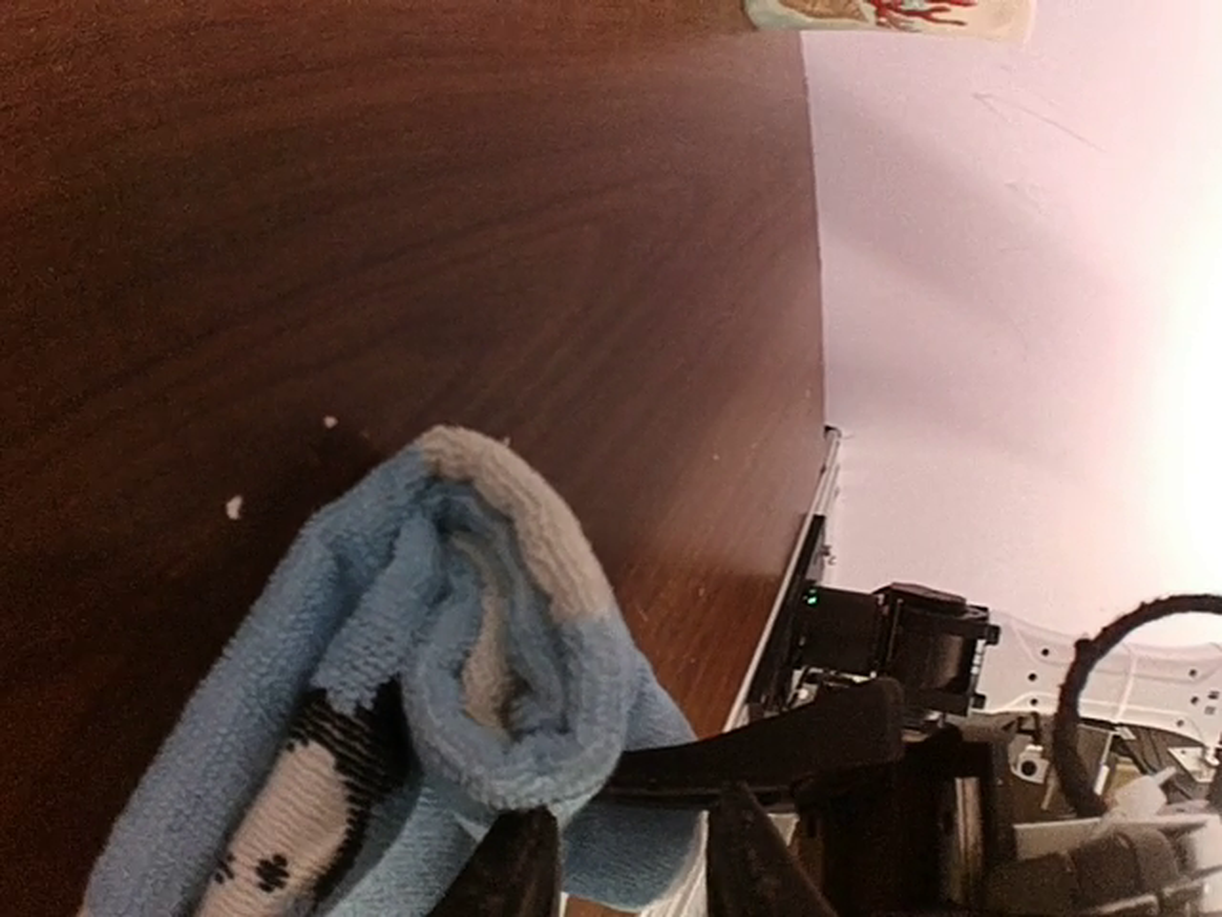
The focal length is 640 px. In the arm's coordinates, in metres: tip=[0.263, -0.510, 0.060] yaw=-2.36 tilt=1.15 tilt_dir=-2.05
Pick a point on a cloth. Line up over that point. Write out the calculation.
Cloth: at (434, 673)
Spot straight below the gripper: (398, 728)
Offset right in the picture ≈ -0.014 m, after correcting for the viewing angle (in raw pixels, the point is right of the landing spot)
Offset up in the picture ≈ 0.024 m
Picture right, in the arm's axes = (cos(yaw), sin(yaw)) = (cos(-2.36), sin(-2.36)) = (-0.710, -0.704)
Picture up, in the arm's axes = (-sin(yaw), cos(yaw)) = (0.704, -0.710)
Move = offset right * picture right + offset up * picture up = -0.014 * (-0.710, -0.704) + 0.024 * (0.704, -0.710) = (0.027, -0.007) m
New position = tip + move = (0.263, -0.510) + (0.027, -0.007) = (0.290, -0.517) m
Length of the move = sqrt(0.027^2 + (-0.007)^2) = 0.028 m
Lined up to begin with (within 0.02 m)? 0.028 >= 0.02, so no
